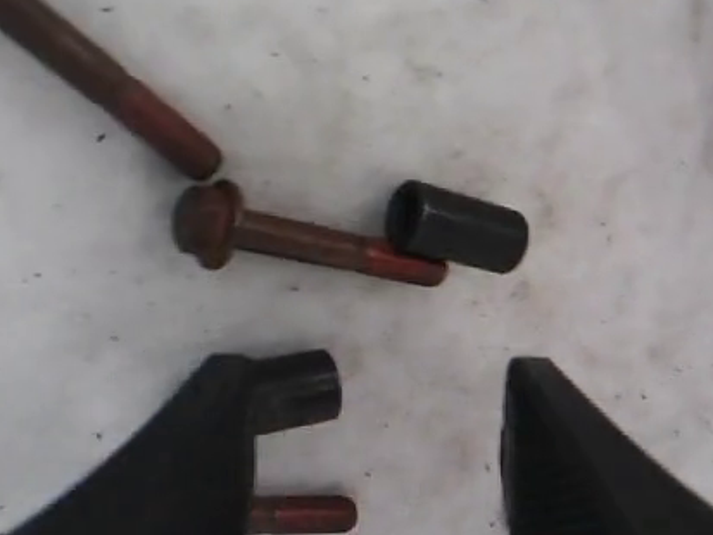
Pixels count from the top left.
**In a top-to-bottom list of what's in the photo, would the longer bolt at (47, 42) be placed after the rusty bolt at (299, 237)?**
no

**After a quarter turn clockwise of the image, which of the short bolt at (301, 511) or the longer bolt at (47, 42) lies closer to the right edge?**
the longer bolt

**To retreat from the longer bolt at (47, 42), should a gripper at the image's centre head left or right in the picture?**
right

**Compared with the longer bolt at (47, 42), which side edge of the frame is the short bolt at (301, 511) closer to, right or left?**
right

